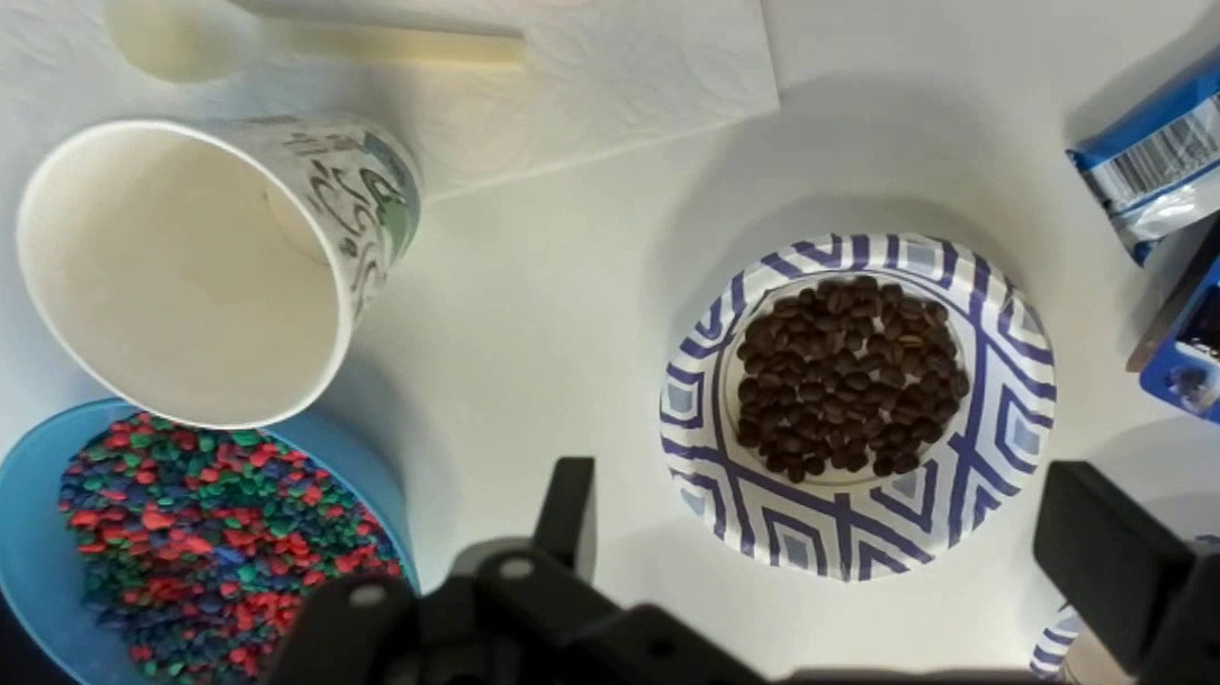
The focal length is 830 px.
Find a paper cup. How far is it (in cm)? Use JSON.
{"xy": [216, 235], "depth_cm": 26.6}
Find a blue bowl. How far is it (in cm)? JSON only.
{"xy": [30, 541], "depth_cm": 34.2}
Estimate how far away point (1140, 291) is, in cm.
31.4
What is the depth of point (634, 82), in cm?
29.5
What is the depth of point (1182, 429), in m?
0.337
